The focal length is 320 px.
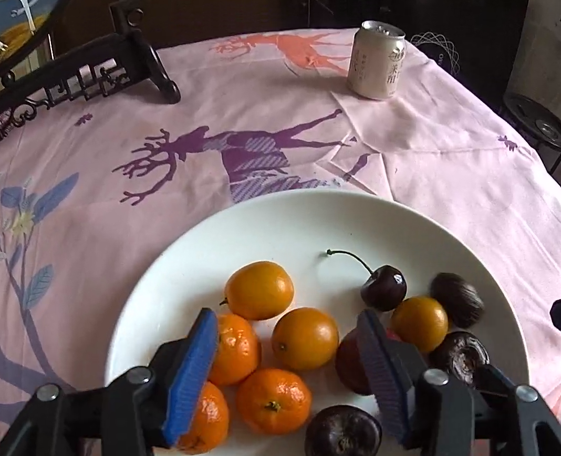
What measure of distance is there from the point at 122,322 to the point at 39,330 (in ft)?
0.33

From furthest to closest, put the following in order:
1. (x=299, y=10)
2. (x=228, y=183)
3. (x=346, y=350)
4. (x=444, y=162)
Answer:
(x=299, y=10), (x=444, y=162), (x=228, y=183), (x=346, y=350)

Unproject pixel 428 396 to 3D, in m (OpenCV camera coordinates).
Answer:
(0.038, 0.044, 0.069)

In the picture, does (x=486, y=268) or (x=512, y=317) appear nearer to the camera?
(x=512, y=317)

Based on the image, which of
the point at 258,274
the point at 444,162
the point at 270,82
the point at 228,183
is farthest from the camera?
the point at 270,82

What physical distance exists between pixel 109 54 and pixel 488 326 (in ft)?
1.57

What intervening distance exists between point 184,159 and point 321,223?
148mm

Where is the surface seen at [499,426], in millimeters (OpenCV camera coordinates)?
(59, 53, 59)

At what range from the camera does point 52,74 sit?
28.5 cm

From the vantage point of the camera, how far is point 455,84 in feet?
1.29

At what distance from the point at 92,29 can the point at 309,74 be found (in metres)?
0.86

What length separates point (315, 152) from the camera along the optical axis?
0.966 feet

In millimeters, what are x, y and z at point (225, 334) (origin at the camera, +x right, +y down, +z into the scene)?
(-28, 54, 155)

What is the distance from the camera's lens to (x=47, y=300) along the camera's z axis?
0.656ft

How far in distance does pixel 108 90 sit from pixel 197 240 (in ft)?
1.02

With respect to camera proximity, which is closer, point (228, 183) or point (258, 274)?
point (258, 274)

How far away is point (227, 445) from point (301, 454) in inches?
1.65

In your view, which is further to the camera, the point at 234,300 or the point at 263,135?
the point at 263,135

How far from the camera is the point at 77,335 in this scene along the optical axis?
186mm

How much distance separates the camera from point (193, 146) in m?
0.30

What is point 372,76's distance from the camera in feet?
1.12

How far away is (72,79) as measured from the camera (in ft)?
1.06

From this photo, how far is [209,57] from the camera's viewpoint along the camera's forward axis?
17.05 inches
